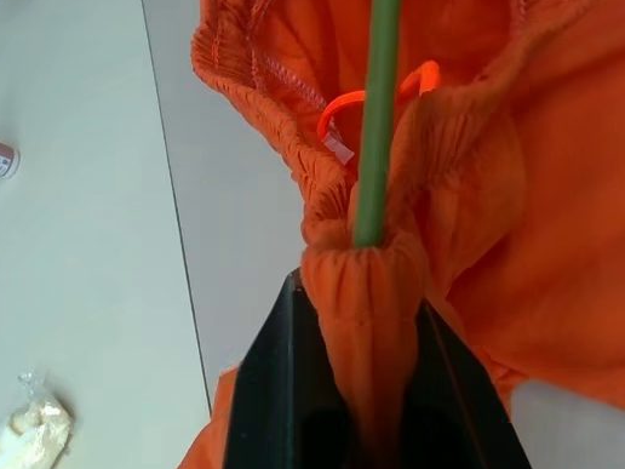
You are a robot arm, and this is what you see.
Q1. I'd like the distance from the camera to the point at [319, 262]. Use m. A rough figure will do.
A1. 0.06

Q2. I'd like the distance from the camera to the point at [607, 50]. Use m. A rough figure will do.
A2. 0.21

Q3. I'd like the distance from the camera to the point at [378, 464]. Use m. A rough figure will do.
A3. 0.06

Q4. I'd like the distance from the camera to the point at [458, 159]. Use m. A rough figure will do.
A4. 0.10

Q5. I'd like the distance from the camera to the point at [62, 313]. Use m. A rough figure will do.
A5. 0.41

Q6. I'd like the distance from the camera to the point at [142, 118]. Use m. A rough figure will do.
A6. 0.43

